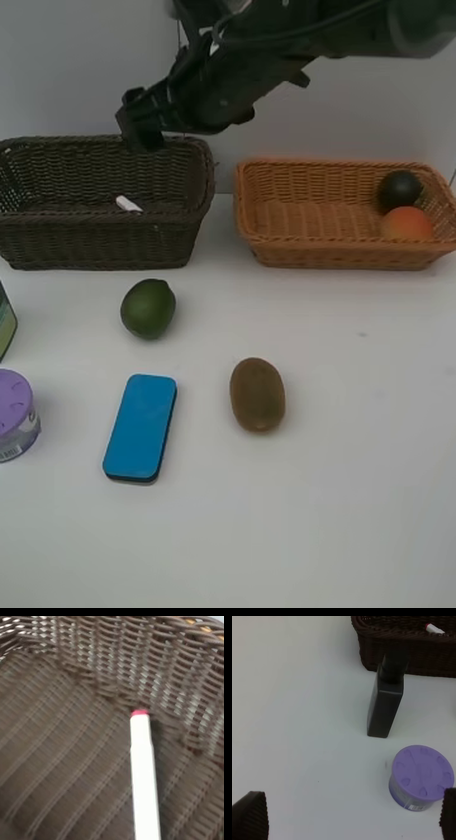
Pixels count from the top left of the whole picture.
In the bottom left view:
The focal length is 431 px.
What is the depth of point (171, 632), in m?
0.262
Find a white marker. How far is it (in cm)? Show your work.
Location: (146, 805)
Edge pixels: (132, 808), (157, 806)
Span in pixels = sqrt((157 - 132)**2 + (808 - 806)**2) = 25 px
True span ~ 1.7 cm
Depth = focal length * true span / span in pixels = 431 * 1.7 / 25 = 29.3 cm
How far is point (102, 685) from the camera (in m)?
0.332
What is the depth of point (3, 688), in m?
0.344
